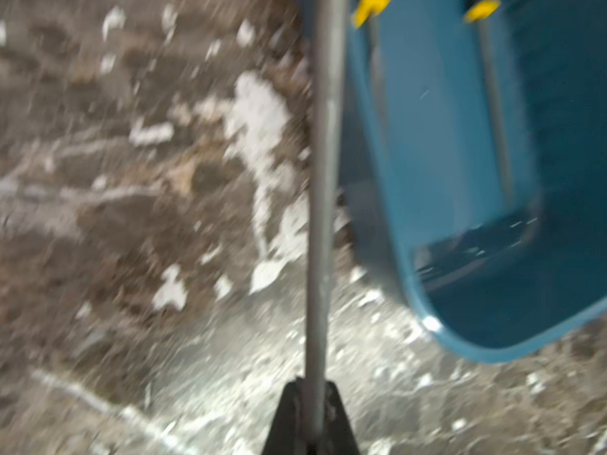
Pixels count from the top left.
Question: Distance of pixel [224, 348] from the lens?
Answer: It's roughly 0.175 meters from the lens.

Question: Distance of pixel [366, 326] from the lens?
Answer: It's roughly 0.198 meters from the lens.

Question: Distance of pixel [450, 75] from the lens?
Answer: It's roughly 0.208 meters from the lens.

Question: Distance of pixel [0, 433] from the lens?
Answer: It's roughly 0.149 meters from the lens.

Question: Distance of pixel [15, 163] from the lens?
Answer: It's roughly 0.147 meters from the lens.

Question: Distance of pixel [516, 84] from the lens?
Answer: It's roughly 0.219 meters from the lens.

